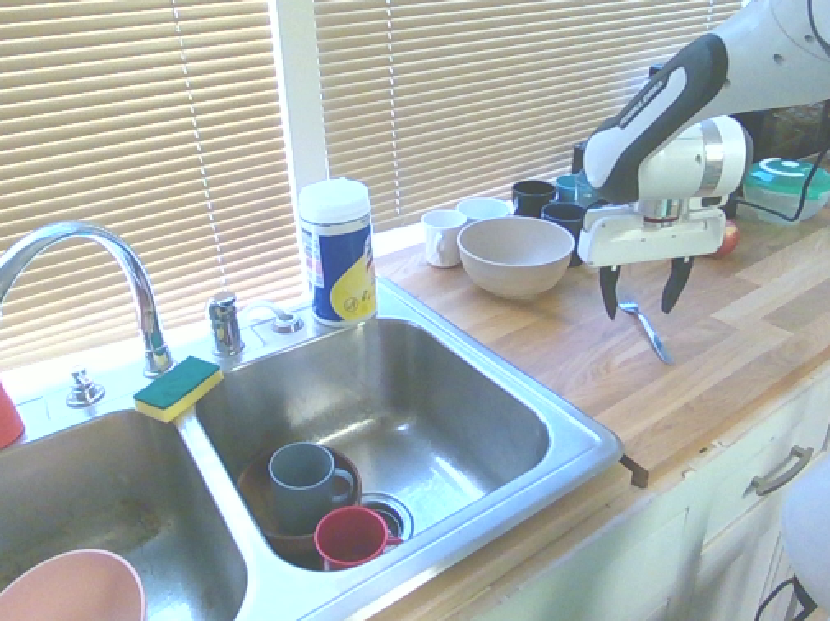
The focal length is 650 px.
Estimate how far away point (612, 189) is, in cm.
72.4
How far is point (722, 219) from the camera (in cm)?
86.9
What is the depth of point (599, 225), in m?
0.855
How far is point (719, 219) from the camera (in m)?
0.870
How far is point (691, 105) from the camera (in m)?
0.588
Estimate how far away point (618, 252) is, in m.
0.876
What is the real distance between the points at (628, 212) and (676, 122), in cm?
26.4
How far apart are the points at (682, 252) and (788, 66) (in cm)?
41.6
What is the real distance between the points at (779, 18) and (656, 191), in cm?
25.0
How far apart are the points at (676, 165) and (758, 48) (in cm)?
19.4
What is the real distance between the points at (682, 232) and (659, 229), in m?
0.034
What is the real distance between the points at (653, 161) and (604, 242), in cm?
18.7
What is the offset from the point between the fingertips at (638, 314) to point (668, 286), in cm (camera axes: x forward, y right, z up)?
-1.2, 3.8, 4.2
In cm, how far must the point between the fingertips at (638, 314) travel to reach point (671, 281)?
6.6
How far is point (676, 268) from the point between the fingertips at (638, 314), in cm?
8.8
